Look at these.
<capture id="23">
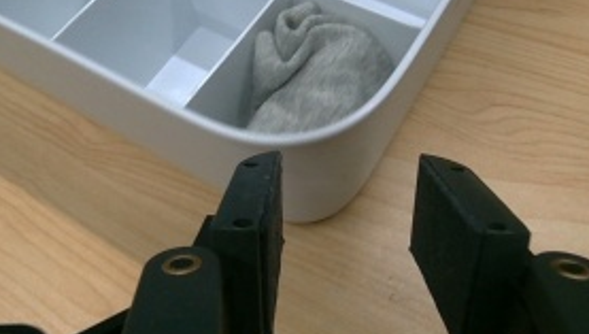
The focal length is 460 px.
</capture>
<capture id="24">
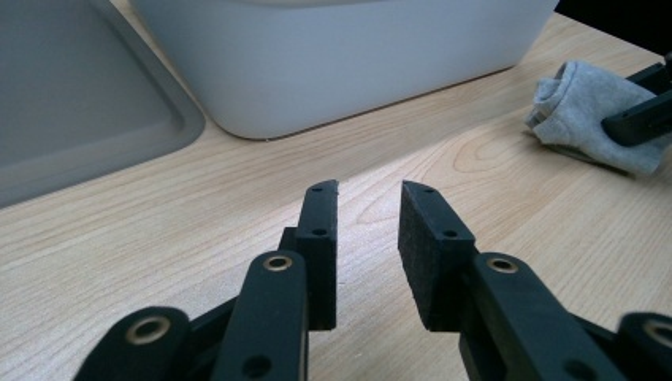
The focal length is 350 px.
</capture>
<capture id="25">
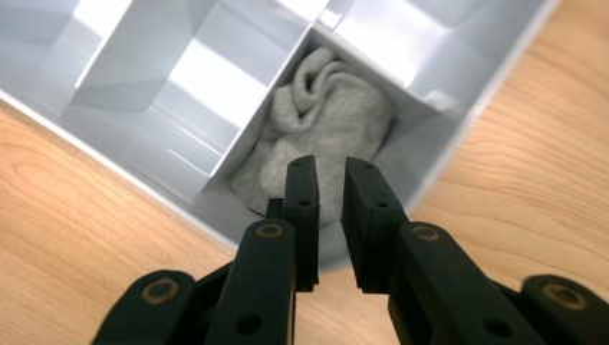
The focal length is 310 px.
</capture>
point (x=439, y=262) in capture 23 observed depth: 3 in
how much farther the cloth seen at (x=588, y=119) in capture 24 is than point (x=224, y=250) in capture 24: 3 in
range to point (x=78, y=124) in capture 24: 7 in
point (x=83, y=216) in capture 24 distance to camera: 6 in
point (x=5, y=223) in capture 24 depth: 5 in
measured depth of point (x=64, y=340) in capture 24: 4 in
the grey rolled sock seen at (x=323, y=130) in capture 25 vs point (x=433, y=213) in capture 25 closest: The grey rolled sock seen at (x=323, y=130) in capture 25
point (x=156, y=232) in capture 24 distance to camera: 6 in
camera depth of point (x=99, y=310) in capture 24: 5 in
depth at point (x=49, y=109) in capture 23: 9 in
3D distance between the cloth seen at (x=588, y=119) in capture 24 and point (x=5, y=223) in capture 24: 12 in
